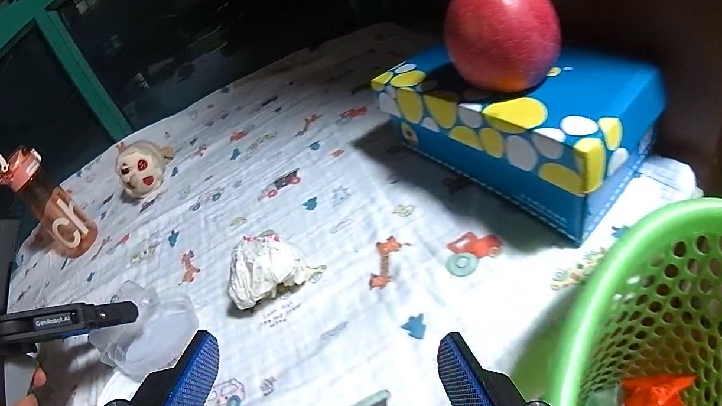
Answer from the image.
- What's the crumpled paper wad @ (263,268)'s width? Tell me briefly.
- About 2.3 inches, judging by the image.
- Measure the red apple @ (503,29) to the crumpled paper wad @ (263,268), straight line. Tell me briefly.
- Roughly 9.1 inches.
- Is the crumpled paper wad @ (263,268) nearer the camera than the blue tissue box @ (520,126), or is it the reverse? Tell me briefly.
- Looks like the blue tissue box.
